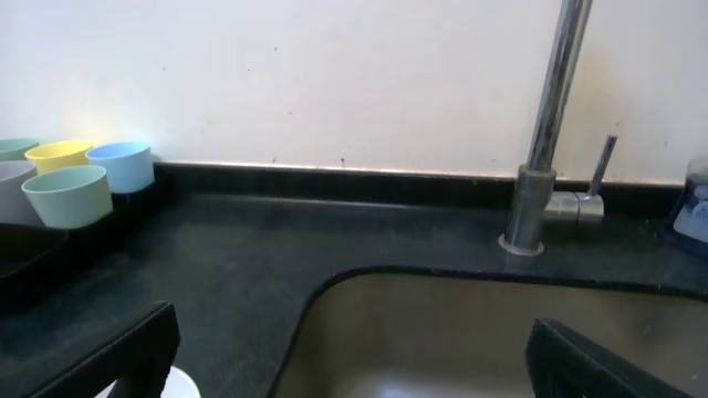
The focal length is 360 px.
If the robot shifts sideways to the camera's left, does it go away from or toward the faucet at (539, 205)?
away from
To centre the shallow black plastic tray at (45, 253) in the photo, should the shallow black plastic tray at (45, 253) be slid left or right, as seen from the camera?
right
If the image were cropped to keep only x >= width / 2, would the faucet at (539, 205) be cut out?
no
